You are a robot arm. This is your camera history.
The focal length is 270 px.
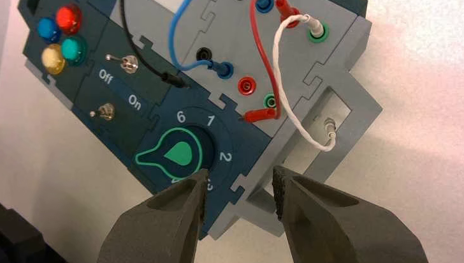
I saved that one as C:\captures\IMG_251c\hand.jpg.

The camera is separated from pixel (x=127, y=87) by 25.6 cm.
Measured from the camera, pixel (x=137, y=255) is 6.9 cm away.
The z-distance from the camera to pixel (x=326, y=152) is 18.7 cm.
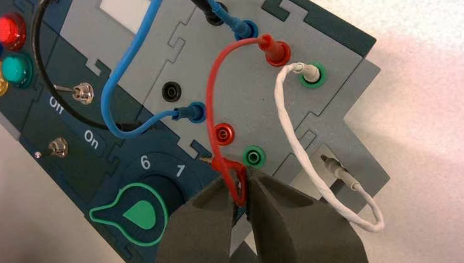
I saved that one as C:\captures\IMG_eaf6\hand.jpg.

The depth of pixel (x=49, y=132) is 22.7 cm.
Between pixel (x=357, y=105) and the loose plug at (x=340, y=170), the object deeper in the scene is pixel (x=357, y=105).
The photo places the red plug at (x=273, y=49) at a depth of 13.1 cm.
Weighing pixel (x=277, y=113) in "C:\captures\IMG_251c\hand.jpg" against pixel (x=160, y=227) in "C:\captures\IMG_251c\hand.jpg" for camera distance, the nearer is pixel (x=160, y=227) in "C:\captures\IMG_251c\hand.jpg".
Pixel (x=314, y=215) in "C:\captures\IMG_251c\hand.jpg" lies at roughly 9.2 cm from the camera.
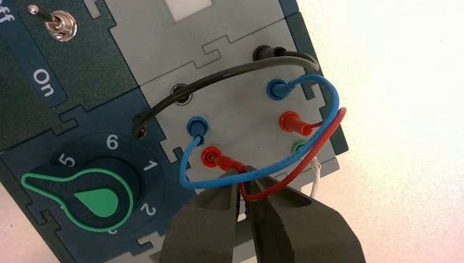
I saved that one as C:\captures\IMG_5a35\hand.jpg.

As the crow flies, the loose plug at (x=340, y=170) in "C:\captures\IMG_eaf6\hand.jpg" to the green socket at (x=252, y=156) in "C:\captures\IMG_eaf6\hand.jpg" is 4.9 cm.
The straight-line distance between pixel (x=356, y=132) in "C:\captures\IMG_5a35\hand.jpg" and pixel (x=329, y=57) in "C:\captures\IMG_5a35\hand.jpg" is 8.3 cm.
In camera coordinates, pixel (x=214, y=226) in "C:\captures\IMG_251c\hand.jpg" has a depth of 22.5 cm.
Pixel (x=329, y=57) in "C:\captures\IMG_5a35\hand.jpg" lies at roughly 26.0 cm from the camera.
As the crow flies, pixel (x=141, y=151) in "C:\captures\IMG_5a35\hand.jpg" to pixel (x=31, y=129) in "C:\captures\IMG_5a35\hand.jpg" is 6.9 cm.
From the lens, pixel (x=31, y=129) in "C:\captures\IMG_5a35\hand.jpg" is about 16.7 cm away.
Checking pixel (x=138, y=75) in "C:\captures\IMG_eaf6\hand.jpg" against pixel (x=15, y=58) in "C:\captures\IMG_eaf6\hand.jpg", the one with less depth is pixel (x=138, y=75) in "C:\captures\IMG_eaf6\hand.jpg".
